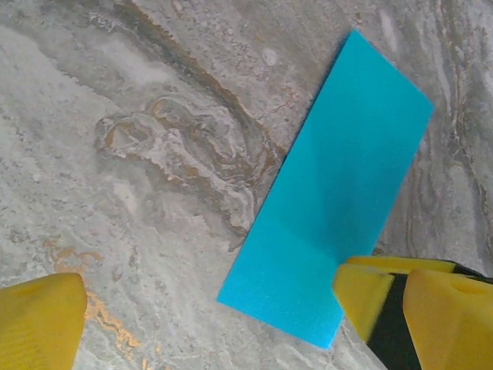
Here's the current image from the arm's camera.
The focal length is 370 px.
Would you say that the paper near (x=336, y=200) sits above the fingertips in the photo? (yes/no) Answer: Yes.
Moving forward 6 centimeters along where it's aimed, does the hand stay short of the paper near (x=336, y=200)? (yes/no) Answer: Yes.
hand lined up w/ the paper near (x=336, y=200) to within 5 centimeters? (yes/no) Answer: No.
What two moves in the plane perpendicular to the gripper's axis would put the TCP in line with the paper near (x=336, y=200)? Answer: 6.3 centimeters to the right, then 6.3 centimeters down.
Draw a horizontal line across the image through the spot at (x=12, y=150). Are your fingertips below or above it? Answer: Below.
